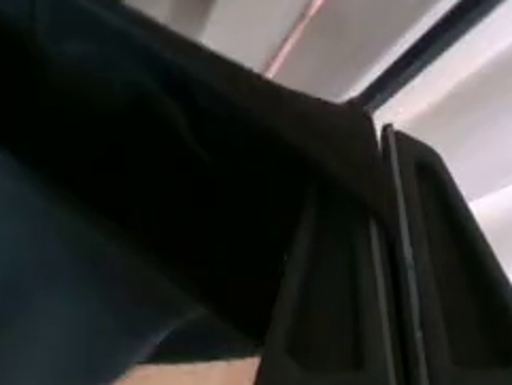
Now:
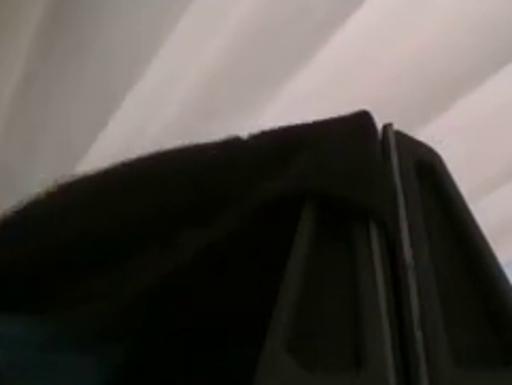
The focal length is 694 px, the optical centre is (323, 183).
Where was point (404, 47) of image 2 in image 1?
out of view
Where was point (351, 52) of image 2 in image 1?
out of view
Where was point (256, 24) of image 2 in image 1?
out of view
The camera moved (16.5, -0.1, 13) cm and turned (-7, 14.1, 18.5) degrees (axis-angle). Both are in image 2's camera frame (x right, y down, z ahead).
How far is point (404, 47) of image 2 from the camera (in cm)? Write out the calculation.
In image 1: out of view, so can't triangulate
Estimated depth ≈ 76.1 cm
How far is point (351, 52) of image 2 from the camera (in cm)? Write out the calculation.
In image 1: out of view, so can't triangulate
Estimated depth ≈ 76.8 cm
